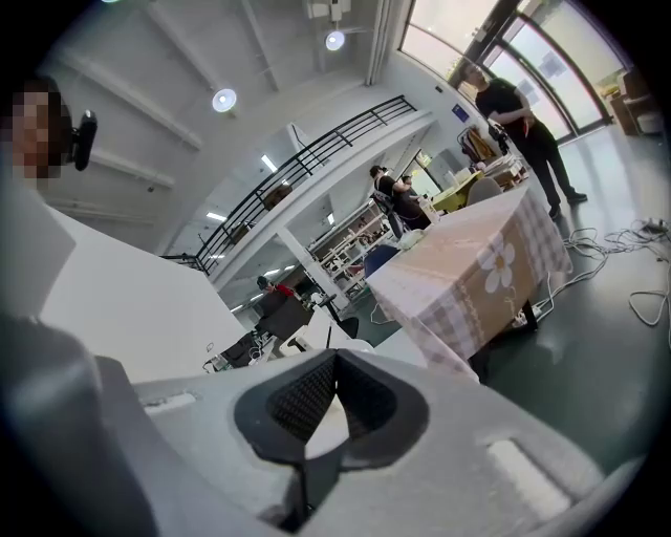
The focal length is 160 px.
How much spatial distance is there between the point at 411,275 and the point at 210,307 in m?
1.972

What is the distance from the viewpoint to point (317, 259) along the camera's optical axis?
3557mm

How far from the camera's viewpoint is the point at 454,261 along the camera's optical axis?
0.407 metres

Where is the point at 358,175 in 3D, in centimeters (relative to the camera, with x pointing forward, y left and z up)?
(364.8, -54.2, 234.2)

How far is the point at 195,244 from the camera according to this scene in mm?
3841

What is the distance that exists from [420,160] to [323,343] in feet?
20.852

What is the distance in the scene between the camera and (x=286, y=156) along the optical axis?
3977 millimetres

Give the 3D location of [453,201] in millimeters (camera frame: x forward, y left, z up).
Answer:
(1631, -1457, 831)

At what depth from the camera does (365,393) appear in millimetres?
71

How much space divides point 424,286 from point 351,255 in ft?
10.244

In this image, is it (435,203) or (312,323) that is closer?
(312,323)

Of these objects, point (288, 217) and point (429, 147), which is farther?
point (429, 147)

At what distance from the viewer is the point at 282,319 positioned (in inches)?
54.48

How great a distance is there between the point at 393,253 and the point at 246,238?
10.600 ft

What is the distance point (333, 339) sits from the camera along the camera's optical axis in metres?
0.712

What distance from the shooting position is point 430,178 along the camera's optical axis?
472.5 centimetres

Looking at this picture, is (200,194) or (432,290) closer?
(432,290)

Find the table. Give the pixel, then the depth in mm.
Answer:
(473,273), 330 mm
